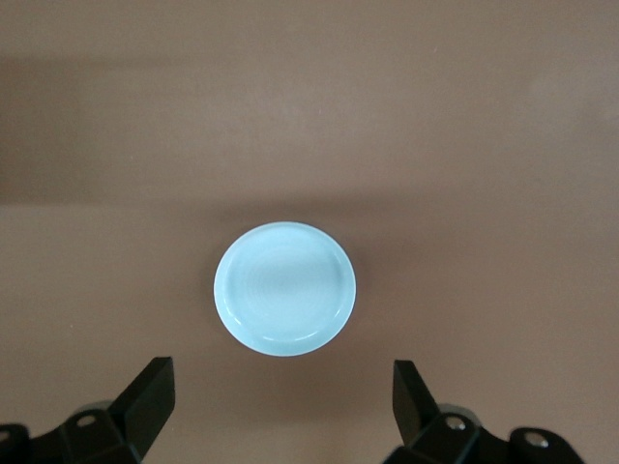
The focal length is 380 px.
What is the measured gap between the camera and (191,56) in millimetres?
440

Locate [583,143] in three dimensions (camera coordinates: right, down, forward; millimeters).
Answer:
(355, -118, 484)

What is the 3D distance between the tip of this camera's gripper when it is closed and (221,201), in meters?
0.34

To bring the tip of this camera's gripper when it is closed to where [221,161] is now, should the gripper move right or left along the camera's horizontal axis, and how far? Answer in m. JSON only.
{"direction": "left", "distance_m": 0.103}

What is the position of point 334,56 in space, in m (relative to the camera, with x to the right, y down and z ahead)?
(0.027, -0.213, 0.448)

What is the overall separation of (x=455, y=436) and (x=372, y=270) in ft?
1.34

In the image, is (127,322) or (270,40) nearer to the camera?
(270,40)

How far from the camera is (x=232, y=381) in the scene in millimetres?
525

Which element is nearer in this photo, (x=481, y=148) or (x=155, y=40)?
(x=155, y=40)

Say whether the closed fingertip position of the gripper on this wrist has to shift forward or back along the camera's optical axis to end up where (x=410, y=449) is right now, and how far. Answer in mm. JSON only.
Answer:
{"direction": "back", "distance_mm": 72}

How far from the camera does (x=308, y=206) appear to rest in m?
0.48

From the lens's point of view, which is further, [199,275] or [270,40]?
[199,275]

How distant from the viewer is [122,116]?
0.45 metres

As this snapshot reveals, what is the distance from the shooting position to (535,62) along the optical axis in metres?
0.46

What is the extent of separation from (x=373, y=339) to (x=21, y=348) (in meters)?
0.48

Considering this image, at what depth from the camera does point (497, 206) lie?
495mm

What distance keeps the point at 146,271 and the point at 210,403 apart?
0.21 meters

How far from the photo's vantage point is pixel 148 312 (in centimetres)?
49.9

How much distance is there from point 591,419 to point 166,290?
0.66 metres

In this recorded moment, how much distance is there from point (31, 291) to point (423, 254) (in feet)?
1.70

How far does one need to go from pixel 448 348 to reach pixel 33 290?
0.57 m

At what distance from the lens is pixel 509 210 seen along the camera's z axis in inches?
19.57

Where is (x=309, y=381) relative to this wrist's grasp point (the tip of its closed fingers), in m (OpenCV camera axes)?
(0.007, 0.151, 0.368)

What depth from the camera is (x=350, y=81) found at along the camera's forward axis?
45.5 cm

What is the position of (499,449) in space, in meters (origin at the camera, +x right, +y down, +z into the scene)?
(0.051, 0.058, 0.100)
